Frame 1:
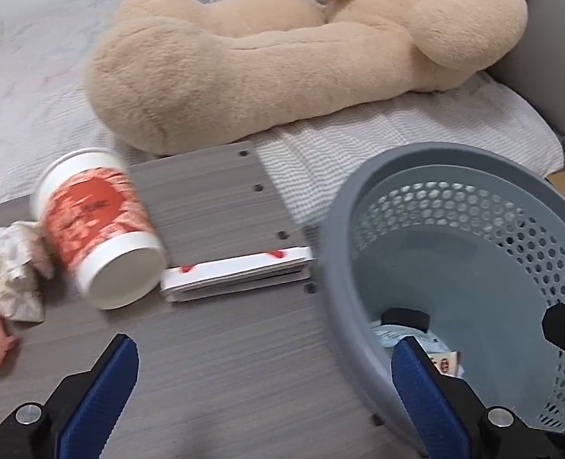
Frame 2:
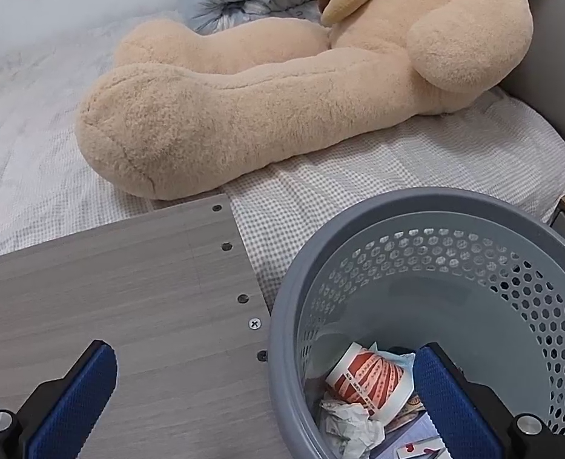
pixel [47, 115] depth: 706 millimetres
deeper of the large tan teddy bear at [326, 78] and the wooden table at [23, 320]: the large tan teddy bear
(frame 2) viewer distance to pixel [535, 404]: 251 millimetres
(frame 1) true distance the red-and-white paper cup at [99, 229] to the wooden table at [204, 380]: 98 millimetres
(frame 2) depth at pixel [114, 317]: 242 millimetres
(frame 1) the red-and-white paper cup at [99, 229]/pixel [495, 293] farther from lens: pixel [495, 293]
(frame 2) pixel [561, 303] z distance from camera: 247 millimetres
